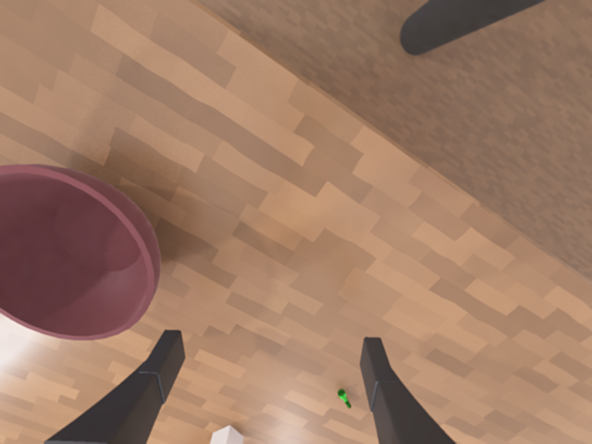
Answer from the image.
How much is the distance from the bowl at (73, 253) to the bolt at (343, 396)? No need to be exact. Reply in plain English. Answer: The distance of the bowl at (73, 253) from the bolt at (343, 396) is about 194mm.
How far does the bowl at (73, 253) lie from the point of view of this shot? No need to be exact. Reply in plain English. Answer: The bowl at (73, 253) lies at roughly 156mm from the camera.
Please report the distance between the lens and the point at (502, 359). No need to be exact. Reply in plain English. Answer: The range from the camera to the point at (502, 359) is 189mm.
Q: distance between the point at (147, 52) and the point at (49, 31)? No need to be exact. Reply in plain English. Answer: The point at (49, 31) lies at a distance from the point at (147, 52) of about 42mm.
